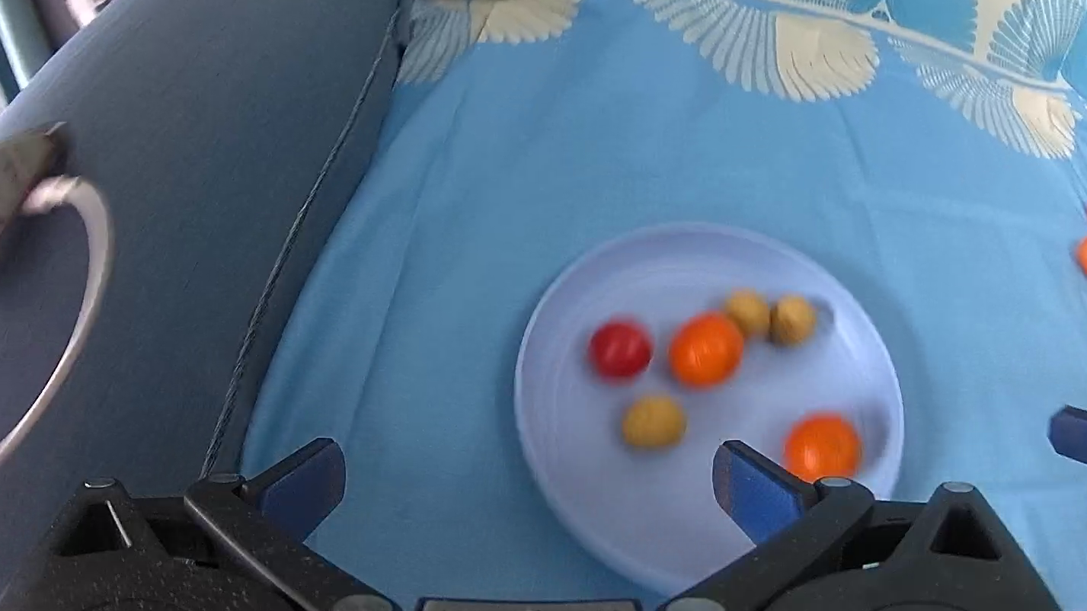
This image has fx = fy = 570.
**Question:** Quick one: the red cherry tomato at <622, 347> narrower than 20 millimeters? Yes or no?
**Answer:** no

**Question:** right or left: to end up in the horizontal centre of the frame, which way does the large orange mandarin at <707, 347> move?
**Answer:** left

